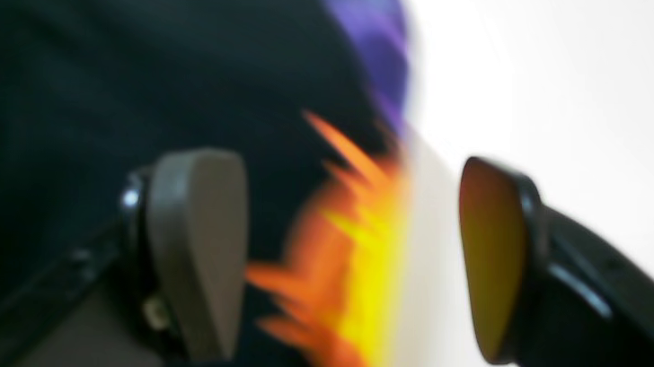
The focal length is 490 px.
Of the spot at pixel (x=183, y=240) and the spot at pixel (x=413, y=344), the camera is farther from the spot at pixel (x=413, y=344).
The camera is separated from the spot at pixel (x=511, y=296) by 8.4 cm.
From the lens, the spot at pixel (x=433, y=133) is about 25.6 cm away.
